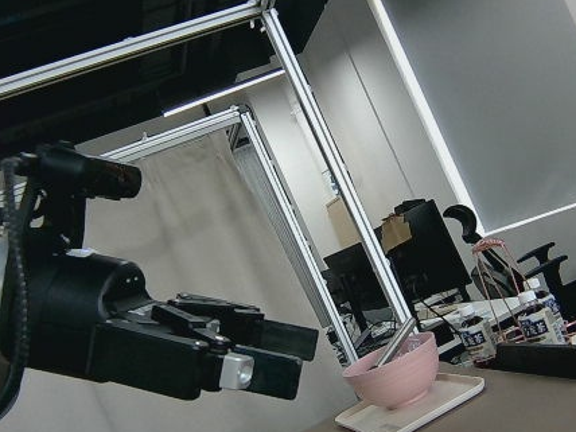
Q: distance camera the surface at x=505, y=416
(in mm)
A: 860 mm.
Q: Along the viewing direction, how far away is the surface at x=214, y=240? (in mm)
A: 1986 mm.
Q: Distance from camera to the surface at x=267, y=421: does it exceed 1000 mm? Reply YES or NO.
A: YES.
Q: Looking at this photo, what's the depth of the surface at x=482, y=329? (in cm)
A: 120.1 cm.
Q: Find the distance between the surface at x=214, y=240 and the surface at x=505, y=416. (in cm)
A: 126.7 cm.
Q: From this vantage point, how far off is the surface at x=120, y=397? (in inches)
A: 71.9 in.
